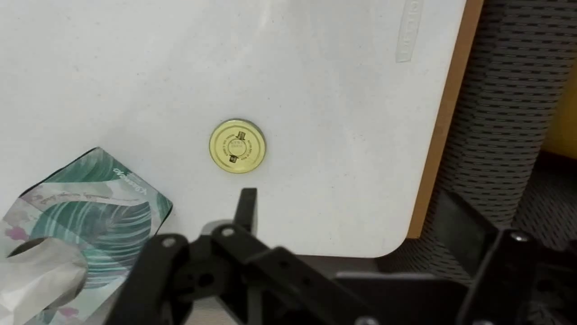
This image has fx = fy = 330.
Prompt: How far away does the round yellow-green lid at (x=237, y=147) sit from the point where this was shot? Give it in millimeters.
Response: Roughly 386 mm

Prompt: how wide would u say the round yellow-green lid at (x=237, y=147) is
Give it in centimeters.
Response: Roughly 7 cm

